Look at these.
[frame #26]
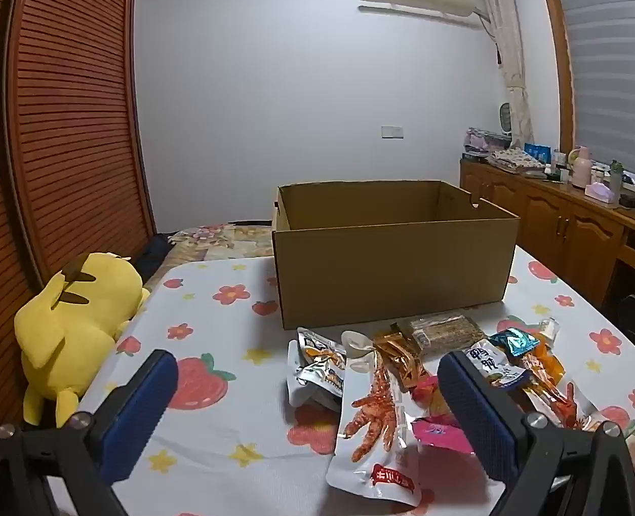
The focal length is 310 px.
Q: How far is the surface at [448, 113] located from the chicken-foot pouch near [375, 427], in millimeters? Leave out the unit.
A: 2466
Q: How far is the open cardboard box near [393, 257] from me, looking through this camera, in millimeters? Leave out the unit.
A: 330
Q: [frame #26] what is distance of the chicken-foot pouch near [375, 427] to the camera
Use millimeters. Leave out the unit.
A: 202
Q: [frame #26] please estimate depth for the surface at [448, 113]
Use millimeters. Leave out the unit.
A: 2088
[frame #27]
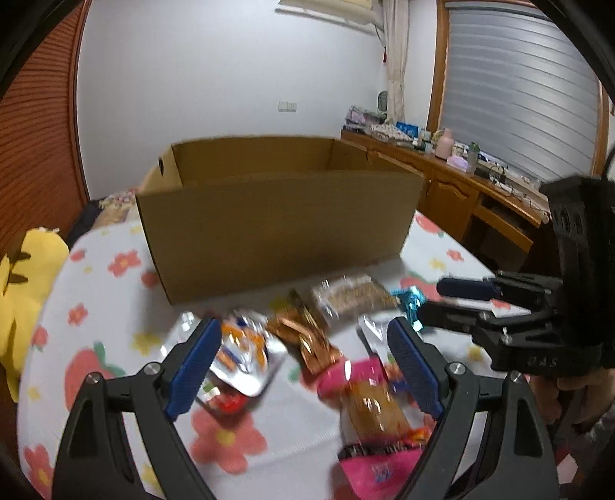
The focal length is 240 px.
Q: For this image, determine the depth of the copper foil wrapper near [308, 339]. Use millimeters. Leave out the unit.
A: 185
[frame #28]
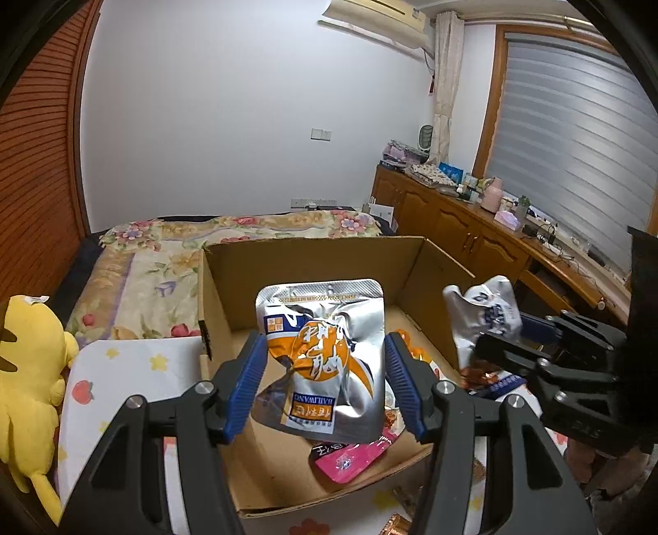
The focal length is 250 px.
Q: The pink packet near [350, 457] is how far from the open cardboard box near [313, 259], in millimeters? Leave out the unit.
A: 216
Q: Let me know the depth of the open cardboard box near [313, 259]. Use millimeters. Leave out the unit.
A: 297
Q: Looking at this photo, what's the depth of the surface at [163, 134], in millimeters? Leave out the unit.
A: 1314
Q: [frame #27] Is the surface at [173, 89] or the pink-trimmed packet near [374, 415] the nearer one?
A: pink-trimmed packet near [374, 415]
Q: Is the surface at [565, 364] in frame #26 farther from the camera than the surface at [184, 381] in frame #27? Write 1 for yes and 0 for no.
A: 1
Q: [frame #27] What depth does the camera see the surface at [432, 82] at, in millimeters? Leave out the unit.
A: 1388
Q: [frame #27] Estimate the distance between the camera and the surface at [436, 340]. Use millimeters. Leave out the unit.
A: 207
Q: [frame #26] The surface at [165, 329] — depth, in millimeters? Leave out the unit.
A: 359
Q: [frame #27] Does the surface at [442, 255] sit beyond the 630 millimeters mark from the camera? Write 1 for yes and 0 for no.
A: 0
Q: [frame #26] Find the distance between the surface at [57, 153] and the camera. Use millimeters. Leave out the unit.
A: 603
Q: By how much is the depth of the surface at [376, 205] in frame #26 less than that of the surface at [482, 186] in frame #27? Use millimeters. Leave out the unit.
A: 467
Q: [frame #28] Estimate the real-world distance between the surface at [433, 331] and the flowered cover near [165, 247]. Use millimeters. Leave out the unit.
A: 1012
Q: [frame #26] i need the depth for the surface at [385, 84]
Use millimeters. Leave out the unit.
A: 1973
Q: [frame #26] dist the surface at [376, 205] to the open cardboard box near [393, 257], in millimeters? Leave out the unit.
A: 236
